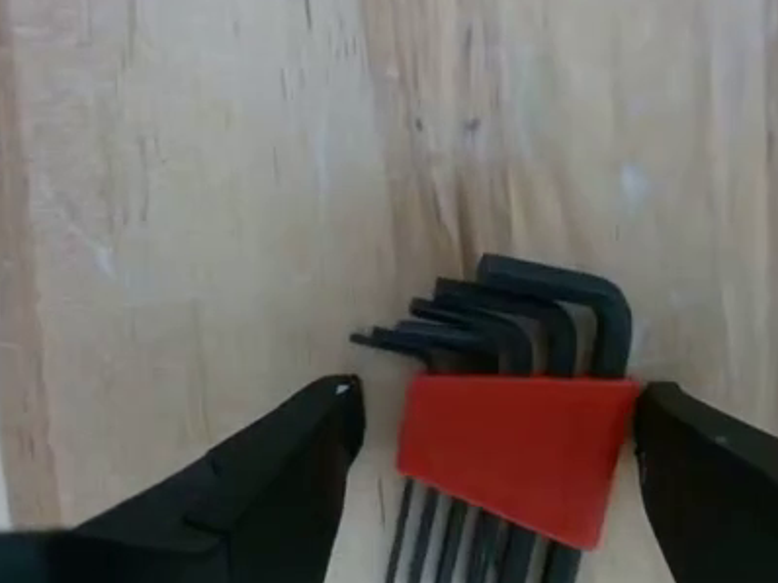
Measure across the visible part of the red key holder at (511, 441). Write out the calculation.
Physical size ≈ 3.3 cm
Edge pixels: (404, 411), (614, 467)
Apparent size = √((614 - 404)² + (467 - 411)²) = 217 px
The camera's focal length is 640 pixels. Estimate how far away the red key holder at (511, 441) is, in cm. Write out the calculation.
Depth = focal length × physical size / apparent size = 640 × 3.3 / 217 = 9.7 cm
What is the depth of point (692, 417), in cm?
8.8
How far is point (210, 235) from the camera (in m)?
0.099
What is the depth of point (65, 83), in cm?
9.6
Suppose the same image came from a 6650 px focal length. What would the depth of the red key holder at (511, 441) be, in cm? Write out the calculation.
Depth = focal length × physical size / apparent size = 6650 × 3.3 / 217 = 101.1 cm
